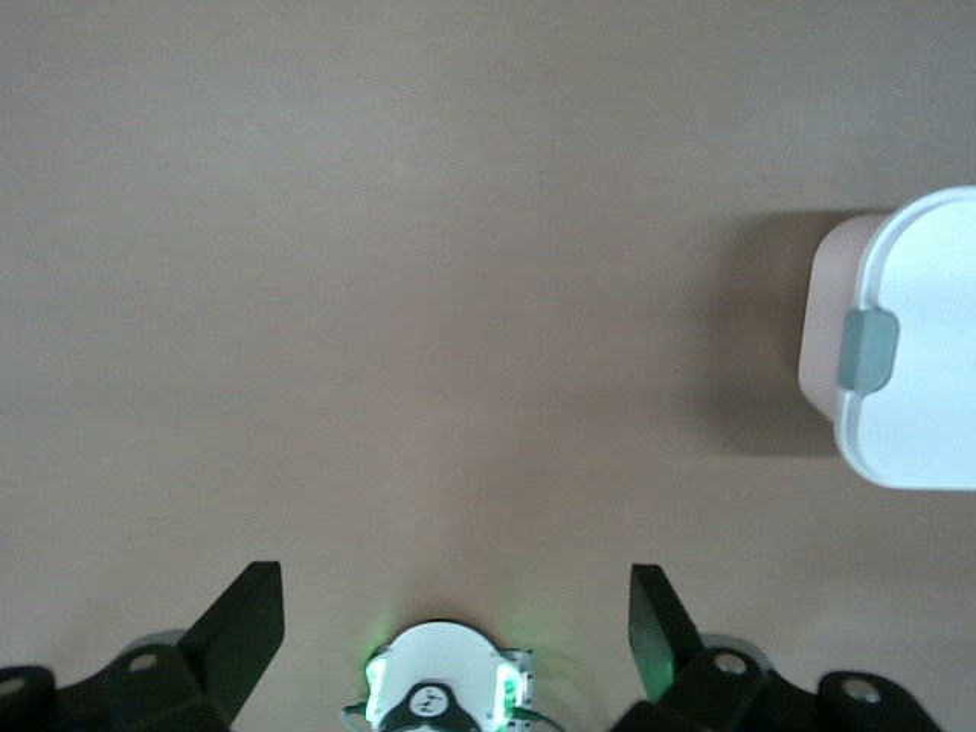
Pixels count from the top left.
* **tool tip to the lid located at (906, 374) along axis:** 29.1 cm
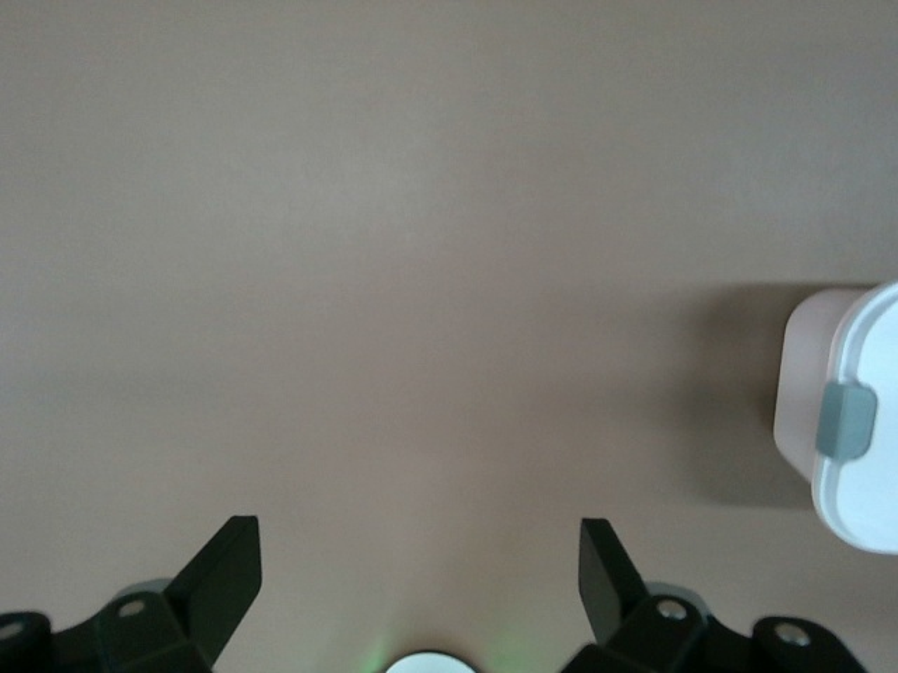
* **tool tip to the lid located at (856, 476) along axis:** 27.7 cm
